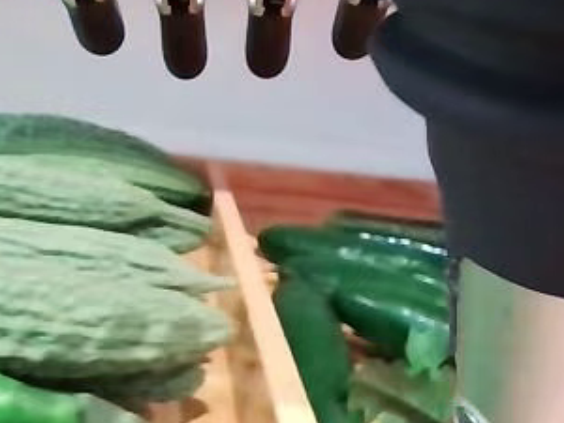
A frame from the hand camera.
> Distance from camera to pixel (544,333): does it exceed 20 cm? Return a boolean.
false
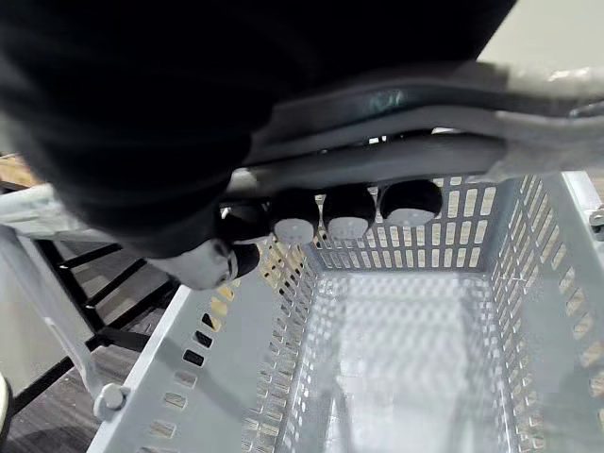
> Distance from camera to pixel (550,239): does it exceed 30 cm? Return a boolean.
false
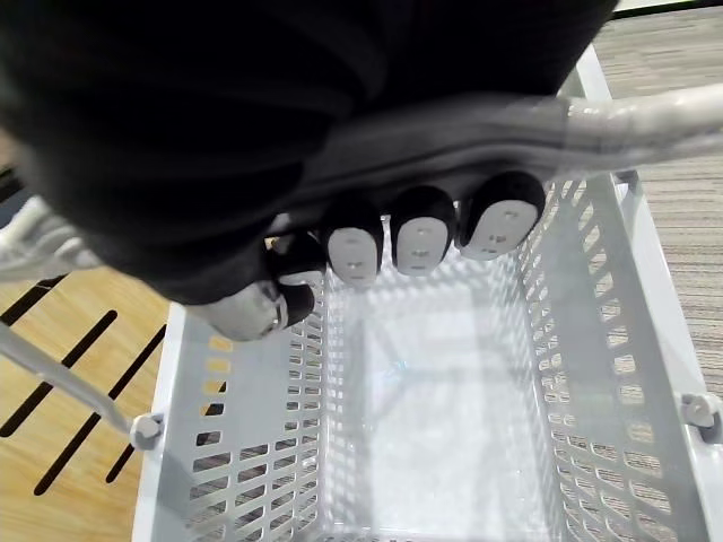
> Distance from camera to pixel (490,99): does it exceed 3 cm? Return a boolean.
true
